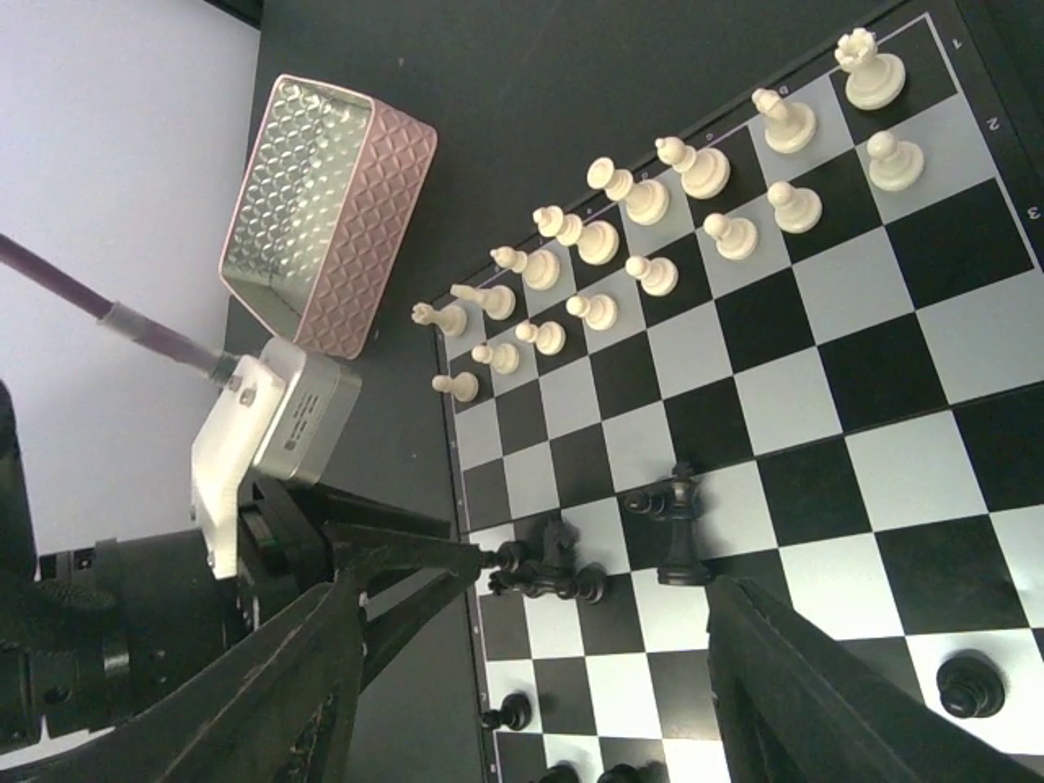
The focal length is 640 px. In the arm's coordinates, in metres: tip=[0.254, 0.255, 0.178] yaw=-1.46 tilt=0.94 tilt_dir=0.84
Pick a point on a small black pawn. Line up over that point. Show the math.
Small black pawn: at (513, 716)
Going straight down, the gripper lands at: (852, 561)
Gap right in the image ≈ -0.148 m
Gap up in the image ≈ -0.074 m
Image right, in the arm's axes = (cos(yaw), sin(yaw)) = (cos(-1.46), sin(-1.46)) = (0.111, -0.994)
Image up, in the arm's axes = (-sin(yaw), cos(yaw)) = (0.994, 0.111)
Move = gap right · image right + gap up · image up = -0.148 · (0.111, -0.994) + (-0.074) · (0.994, 0.111) = (-0.090, 0.139) m
Goal = tip + move = (0.254, 0.255) + (-0.090, 0.139) = (0.164, 0.394) m
Length of the move = √((-0.090)² + 0.139²) = 0.166 m
Lined up to begin with (within 0.02 m)? 0.166 ≥ 0.02, so no
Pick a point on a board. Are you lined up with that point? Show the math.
Board: at (845, 376)
Going straight down, the gripper lands at: (852, 561)
Gap right in the image ≈ 0.005 m
Gap up in the image ≈ 0.061 m
Image right, in the arm's axes = (cos(yaw), sin(yaw)) = (cos(-1.46), sin(-1.46)) = (0.111, -0.994)
Image up, in the arm's axes = (-sin(yaw), cos(yaw)) = (0.994, 0.111)
Move = gap right · image right + gap up · image up = 0.005 · (0.111, -0.994) + 0.061 · (0.994, 0.111) = (0.061, 0.002) m
Goal = tip + move = (0.254, 0.255) + (0.061, 0.002) = (0.315, 0.257) m
Length of the move = √(0.061² + 0.002²) = 0.061 m
Lined up (within 0.02 m)? 0.061 ≥ 0.02, so no
